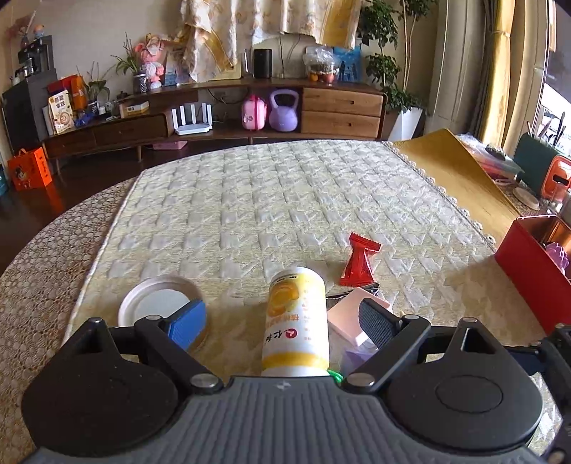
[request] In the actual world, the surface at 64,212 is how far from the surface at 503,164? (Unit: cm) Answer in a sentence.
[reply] The actual distance between the surface at 64,212 and the surface at 503,164 is close to 196 centimetres.
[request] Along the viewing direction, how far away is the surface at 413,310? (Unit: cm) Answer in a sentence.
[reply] The surface at 413,310 has a depth from the camera of 22 centimetres.
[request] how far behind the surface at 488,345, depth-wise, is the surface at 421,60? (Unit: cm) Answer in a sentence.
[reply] In this image, the surface at 421,60 is behind the surface at 488,345 by roughly 126 centimetres.
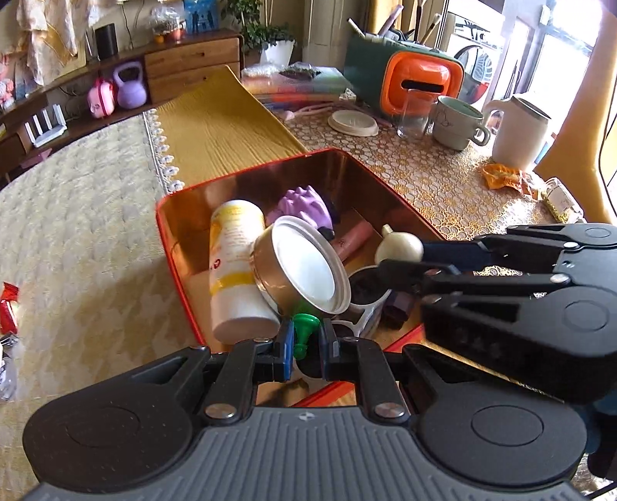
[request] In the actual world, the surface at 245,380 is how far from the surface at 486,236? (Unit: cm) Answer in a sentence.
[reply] The actual distance between the surface at 245,380 and the surface at 486,236 is close to 15 centimetres.
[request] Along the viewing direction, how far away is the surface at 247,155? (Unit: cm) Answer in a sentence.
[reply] The surface at 247,155 has a depth from the camera of 36 centimetres.
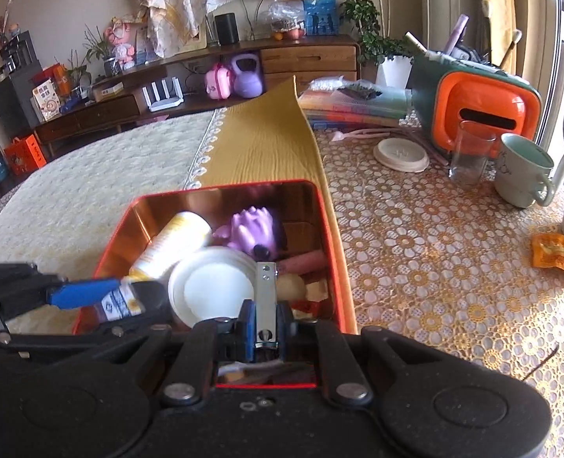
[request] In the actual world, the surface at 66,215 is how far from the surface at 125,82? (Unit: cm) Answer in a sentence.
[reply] The actual distance between the surface at 66,215 and the surface at 125,82 is close to 171 centimetres.
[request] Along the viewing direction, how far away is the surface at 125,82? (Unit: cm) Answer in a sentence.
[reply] The surface at 125,82 has a depth from the camera of 160 centimetres.
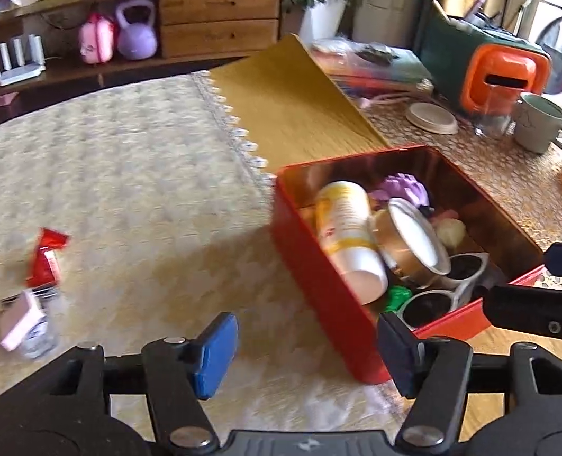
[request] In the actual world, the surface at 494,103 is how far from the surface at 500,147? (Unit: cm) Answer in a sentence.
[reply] The actual distance between the surface at 494,103 and the surface at 500,147 is close to 7 centimetres.
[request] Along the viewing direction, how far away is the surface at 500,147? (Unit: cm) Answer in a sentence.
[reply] The surface at 500,147 has a depth from the camera of 53 centimetres.
